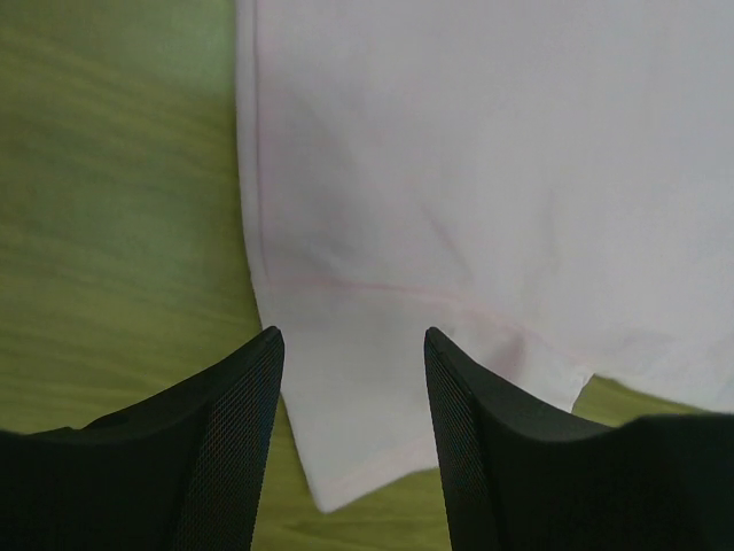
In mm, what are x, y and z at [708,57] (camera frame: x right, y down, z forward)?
(151, -100, 199)

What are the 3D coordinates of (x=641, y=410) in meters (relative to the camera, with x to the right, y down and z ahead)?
(0.166, 0.079, 0.272)

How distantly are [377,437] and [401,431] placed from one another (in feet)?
0.04

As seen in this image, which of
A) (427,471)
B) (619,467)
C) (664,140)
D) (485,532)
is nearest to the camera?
(619,467)

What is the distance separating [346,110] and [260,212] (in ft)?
0.17

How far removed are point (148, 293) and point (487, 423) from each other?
0.512 feet

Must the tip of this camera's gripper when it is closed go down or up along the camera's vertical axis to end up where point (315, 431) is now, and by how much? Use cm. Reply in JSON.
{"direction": "down", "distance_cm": 5.6}

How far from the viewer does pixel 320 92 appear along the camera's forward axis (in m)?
0.17

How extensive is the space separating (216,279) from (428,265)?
3.65 inches

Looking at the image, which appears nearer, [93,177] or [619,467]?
[619,467]

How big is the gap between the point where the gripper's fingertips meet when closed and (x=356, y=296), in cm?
5.5

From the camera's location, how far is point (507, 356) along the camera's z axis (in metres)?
0.23

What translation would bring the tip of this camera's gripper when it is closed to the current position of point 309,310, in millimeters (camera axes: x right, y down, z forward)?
(-21, -6, 51)

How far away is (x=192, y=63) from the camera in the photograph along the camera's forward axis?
0.16 m

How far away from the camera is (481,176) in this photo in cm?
19.5

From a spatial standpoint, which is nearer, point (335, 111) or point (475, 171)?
point (335, 111)

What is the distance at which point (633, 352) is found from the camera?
0.831 ft

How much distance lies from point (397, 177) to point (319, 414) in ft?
0.40

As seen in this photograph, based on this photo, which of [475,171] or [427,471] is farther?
[427,471]

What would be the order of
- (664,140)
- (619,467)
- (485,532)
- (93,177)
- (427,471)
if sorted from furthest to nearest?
(427,471) > (664,140) > (93,177) > (485,532) > (619,467)

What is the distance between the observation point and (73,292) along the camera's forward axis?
176mm

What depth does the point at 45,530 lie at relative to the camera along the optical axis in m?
0.05

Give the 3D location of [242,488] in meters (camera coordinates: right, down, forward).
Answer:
(-0.029, 0.047, 0.101)

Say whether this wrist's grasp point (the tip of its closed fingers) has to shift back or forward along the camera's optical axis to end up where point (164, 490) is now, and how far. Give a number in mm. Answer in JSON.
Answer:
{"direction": "back", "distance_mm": 85}

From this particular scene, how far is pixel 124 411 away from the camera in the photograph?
0.267 feet

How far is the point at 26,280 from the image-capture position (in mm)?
171

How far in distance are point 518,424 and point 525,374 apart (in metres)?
0.18
